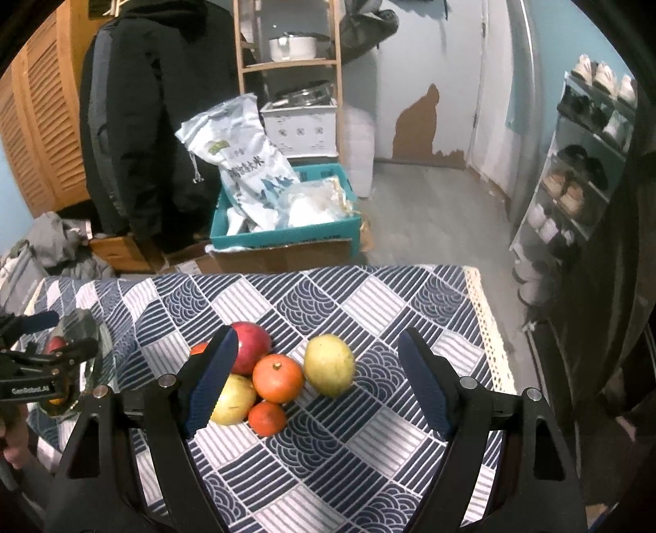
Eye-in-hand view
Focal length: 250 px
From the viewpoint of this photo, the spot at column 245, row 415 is 25.2 cm away.
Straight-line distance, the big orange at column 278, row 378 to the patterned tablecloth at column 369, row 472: 16.2 cm.
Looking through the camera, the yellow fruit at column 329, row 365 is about 27.3 cm away.
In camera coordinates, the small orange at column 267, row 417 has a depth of 24.7 cm.
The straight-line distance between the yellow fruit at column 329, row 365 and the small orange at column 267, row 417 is 9.5 cm.
